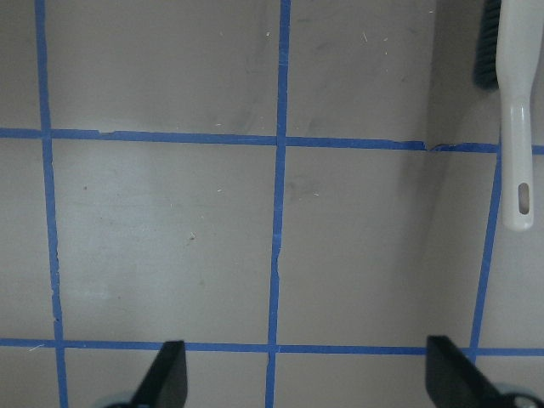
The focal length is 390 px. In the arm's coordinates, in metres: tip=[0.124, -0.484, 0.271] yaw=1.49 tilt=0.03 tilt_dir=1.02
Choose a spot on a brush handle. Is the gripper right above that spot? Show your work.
Brush handle: at (522, 16)
Going straight down, the gripper lands at: (279, 228)
Gap right in the image ≈ 0.216 m
Gap up in the image ≈ 0.196 m
Image right, in the arm's axes = (cos(yaw), sin(yaw)) = (cos(1.49), sin(1.49)) = (0.081, 0.997)
Image up, in the arm's axes = (-sin(yaw), cos(yaw)) = (-0.997, 0.081)
Move = gap right × image right + gap up × image up = 0.216 × (0.081, 0.997) + 0.196 × (-0.997, 0.081) = (-0.178, 0.231) m
Target = tip + move = (0.124, -0.484) + (-0.178, 0.231) = (-0.054, -0.253) m
Length of the move = √((-0.178)² + 0.231²) = 0.292 m
Lined up (within 0.02 m)? 0.292 ≥ 0.02, so no
